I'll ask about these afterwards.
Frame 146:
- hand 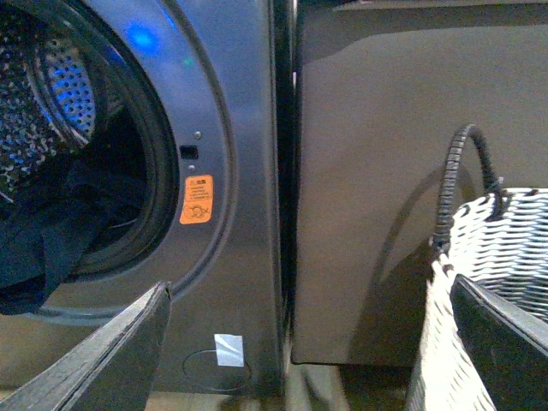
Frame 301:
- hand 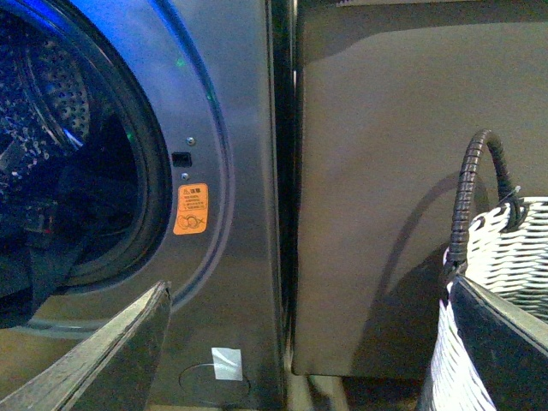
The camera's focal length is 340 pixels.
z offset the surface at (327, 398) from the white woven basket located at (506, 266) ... 0.16 m.
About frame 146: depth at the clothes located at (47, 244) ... 0.40 m.
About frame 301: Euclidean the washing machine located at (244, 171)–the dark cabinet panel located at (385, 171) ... 0.14 m.
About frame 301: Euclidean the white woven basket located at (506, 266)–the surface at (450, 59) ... 0.23 m.
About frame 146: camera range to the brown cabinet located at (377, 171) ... 0.34 m.
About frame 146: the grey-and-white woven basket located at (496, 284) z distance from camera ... 0.40 m.
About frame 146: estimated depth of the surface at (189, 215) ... 0.37 m.
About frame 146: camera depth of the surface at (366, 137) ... 0.33 m.
